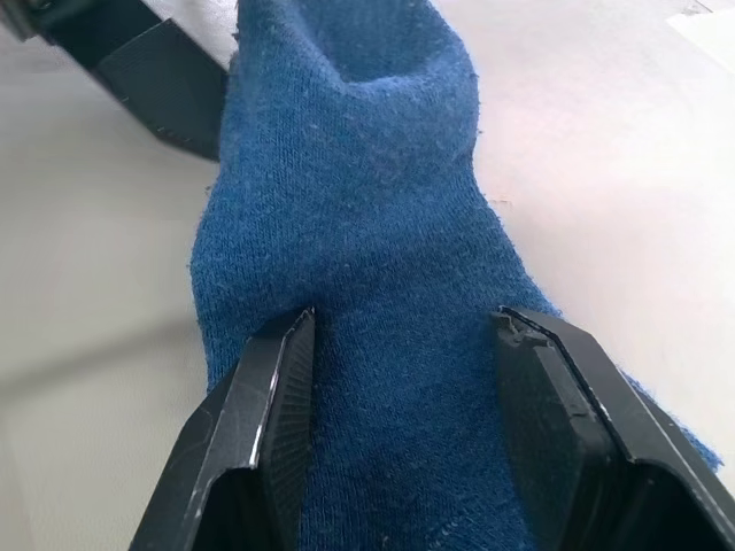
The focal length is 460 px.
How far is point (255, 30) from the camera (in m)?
0.10
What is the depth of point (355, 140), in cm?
9.5
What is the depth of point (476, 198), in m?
0.11
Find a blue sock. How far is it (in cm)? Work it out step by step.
Position in the image: (348, 209)
Edge pixels: (192, 275), (527, 275)
Span in the image = 527 - 192 = 335 px
Actual span: about 7.3 cm
Distance = focal length * actual span / span in the image = 460 * 7.3 / 335 = 10.0 cm
